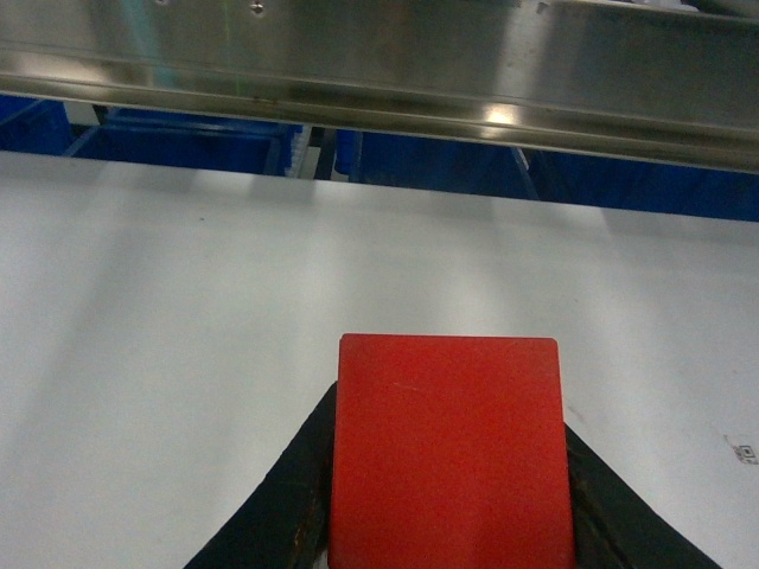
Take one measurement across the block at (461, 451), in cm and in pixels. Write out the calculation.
True span ~ 3.6 cm
Edges: (333, 451), (566, 451)
Span in pixels = 566 - 333 = 233 px
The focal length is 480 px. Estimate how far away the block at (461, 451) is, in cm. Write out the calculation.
Depth = focal length * true span / span in pixels = 480 * 3.6 / 233 = 7.4 cm
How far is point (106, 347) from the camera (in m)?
0.314
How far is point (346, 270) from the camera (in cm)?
37.5
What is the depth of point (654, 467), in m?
0.304
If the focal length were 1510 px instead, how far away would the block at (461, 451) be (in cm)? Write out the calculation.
Depth = focal length * true span / span in pixels = 1510 * 3.6 / 233 = 23.3 cm
